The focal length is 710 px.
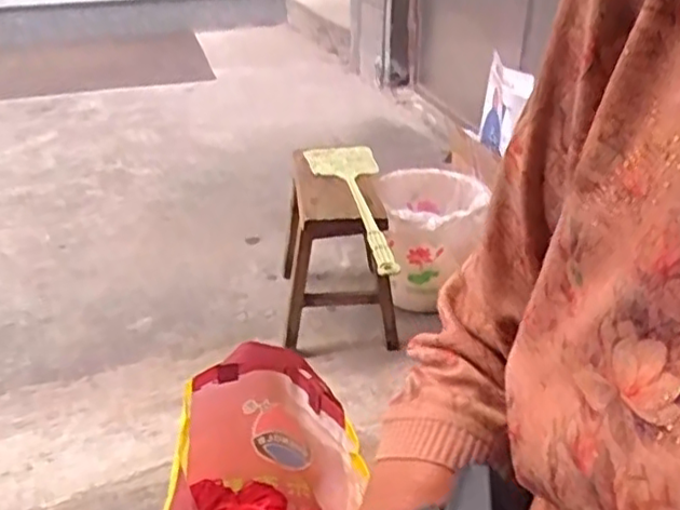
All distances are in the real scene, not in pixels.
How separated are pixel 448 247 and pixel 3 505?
81.9 cm

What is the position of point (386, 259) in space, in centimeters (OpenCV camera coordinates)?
(6.6, 0.7, 100.1)

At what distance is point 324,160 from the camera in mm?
1285

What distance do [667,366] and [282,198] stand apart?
5.233 feet

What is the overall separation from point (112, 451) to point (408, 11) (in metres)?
1.616

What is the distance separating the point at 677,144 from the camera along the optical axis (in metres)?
0.217

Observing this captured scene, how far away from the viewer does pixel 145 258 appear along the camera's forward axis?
1488mm

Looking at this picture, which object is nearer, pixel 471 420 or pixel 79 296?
pixel 471 420

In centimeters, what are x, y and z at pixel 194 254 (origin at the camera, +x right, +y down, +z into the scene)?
(-31.2, -0.1, 153.5)

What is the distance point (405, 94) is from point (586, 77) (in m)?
2.060

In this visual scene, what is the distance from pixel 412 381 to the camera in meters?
0.380

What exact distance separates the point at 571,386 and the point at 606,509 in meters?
0.044

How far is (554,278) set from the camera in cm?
27.6

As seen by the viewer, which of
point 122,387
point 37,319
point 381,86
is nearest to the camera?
point 122,387

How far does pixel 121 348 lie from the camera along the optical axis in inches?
51.61

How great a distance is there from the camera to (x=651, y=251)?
22.1 centimetres

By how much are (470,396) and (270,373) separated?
496 millimetres

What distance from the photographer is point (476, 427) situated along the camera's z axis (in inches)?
13.65

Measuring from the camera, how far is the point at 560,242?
27.0 cm

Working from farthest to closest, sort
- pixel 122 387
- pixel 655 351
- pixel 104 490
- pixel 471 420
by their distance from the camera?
pixel 122 387 → pixel 104 490 → pixel 471 420 → pixel 655 351

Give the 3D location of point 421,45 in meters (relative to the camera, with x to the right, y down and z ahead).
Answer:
(0.252, -0.647, 2.212)

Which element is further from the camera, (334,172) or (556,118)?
(334,172)

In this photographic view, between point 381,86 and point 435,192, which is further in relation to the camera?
point 381,86
